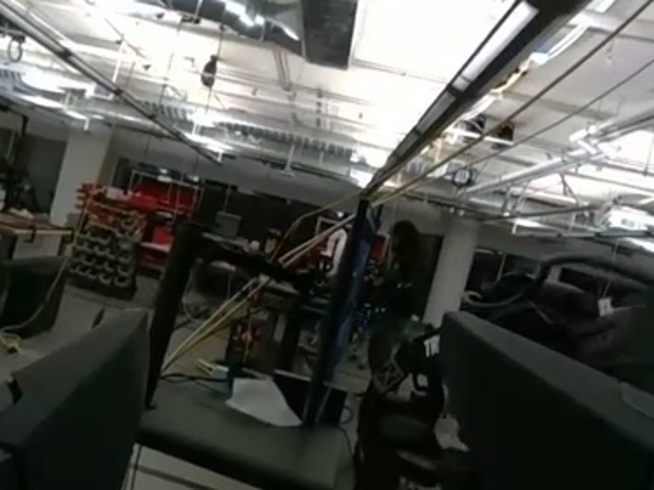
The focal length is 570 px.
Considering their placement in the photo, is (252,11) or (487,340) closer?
(487,340)

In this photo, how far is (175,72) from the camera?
5.031 meters

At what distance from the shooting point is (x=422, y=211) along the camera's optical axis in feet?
17.416

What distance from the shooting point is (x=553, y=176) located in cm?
520.4

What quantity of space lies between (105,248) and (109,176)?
69.8 cm

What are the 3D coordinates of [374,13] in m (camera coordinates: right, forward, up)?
(0.284, 3.591, 1.459)

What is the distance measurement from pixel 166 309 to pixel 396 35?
314.9 centimetres

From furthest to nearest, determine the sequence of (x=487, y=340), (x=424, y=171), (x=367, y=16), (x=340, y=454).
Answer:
(x=424, y=171), (x=367, y=16), (x=340, y=454), (x=487, y=340)

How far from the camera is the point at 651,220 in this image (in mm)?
5047

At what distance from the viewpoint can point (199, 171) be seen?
5327 mm

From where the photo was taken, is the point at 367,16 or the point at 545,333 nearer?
the point at 545,333

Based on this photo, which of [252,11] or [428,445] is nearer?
[428,445]

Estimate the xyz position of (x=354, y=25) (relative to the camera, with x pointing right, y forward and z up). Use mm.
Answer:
(165, 3592, 1388)

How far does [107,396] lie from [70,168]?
5707 millimetres

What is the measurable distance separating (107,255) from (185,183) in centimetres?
102.9

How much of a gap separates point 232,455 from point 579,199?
4.840 metres

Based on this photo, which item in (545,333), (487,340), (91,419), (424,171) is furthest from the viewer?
(424,171)

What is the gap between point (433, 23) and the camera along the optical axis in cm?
352.8

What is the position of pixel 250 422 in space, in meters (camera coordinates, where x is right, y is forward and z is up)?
(-0.166, 1.196, -0.378)

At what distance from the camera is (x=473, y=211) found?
209.57 inches

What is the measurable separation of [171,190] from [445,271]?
2.655 m

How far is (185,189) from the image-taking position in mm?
5335

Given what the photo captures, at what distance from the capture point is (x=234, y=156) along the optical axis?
534.1 cm
